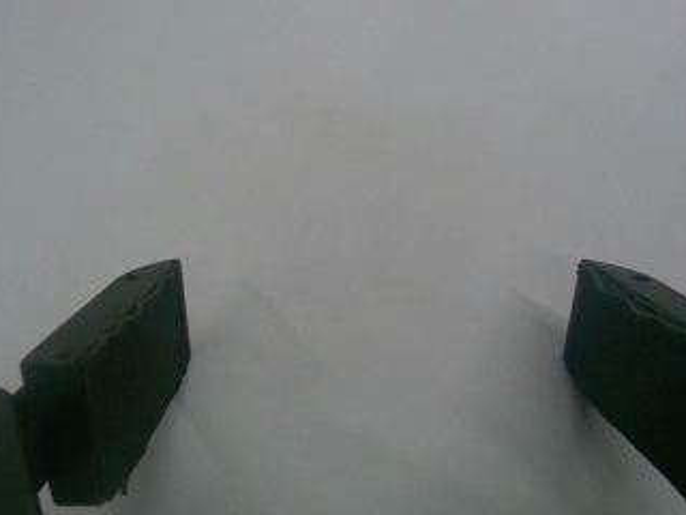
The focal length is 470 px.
how far away is pixel <652, 172> from the camera in this shot
[A] 5 cm
[B] 13 cm
[C] 8 cm
[B] 13 cm
Tell me how far into the scene pixel <453, 400> sits, measured from the camera.
[A] 10 cm
[B] 6 cm
[A] 10 cm
quick q: pixel <513, 43> under 9.3 cm from the cam?
[A] Yes
[B] No
[B] No
What distance separates pixel <271, 101> from the camera?
[A] 14 cm
[B] 9 cm
[C] 4 cm
[D] 6 cm
[A] 14 cm
Which object, pixel <331, 348> or pixel <307, 54>, has more distance to the camera?
[A] pixel <307, 54>
[B] pixel <331, 348>
[A] pixel <307, 54>
Tell me if pixel <303, 318> is beyond 5 cm from the camera.
[A] No
[B] Yes
[B] Yes
